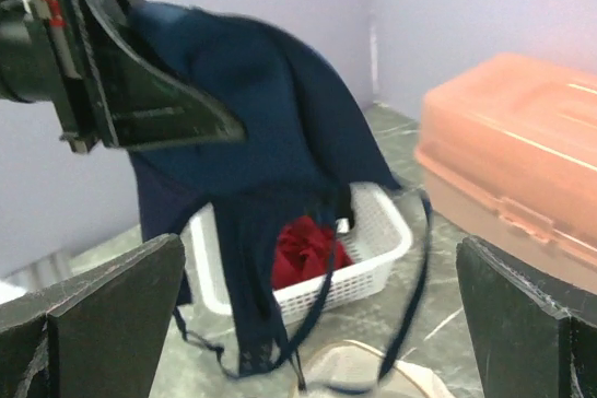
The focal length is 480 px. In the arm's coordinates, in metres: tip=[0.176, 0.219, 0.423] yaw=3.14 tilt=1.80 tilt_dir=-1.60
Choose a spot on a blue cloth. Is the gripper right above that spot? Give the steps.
Blue cloth: at (272, 177)
Spot straight below the gripper: below the image
Offset right in the image ≈ -0.043 m
Offset up in the image ≈ 0.133 m
Image right, in the arm's axes = (cos(yaw), sin(yaw)) = (cos(3.14), sin(3.14)) = (-1.000, 0.002)
Image up, in the arm's axes = (-sin(yaw), cos(yaw)) = (-0.002, -1.000)
Move = offset right × image right + offset up × image up = -0.043 × (-1.000, 0.002) + 0.133 × (-0.002, -1.000) = (0.043, -0.133) m
Goal = tip + move = (0.176, 0.219) + (0.043, -0.133) = (0.219, 0.086) m
Distance to move = √(0.043² + (-0.133)²) = 0.140 m
Lined up (within 0.02 m)? 0.140 ≥ 0.02, so no
